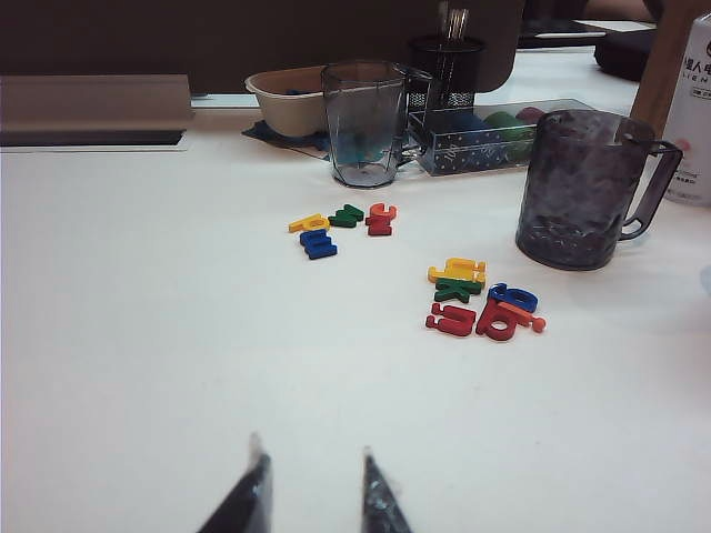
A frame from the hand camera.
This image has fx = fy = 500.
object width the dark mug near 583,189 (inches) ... 4
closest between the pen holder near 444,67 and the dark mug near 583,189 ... dark mug
